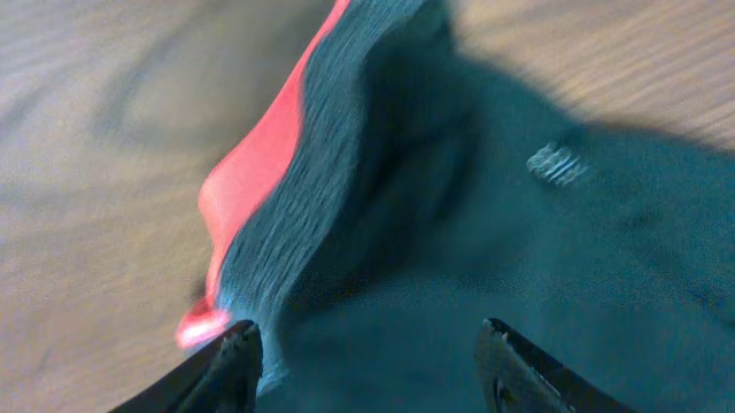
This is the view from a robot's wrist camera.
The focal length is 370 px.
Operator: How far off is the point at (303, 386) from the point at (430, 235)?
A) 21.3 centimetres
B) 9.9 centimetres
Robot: B) 9.9 centimetres
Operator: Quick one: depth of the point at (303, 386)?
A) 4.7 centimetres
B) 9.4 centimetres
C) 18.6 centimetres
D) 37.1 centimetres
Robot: C) 18.6 centimetres
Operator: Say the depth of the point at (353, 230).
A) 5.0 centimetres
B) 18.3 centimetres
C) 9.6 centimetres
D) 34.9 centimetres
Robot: B) 18.3 centimetres
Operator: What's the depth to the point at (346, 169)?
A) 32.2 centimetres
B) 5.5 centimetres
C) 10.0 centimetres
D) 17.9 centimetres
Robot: D) 17.9 centimetres
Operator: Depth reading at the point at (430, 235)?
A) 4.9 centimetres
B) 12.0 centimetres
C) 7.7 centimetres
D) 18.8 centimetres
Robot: D) 18.8 centimetres
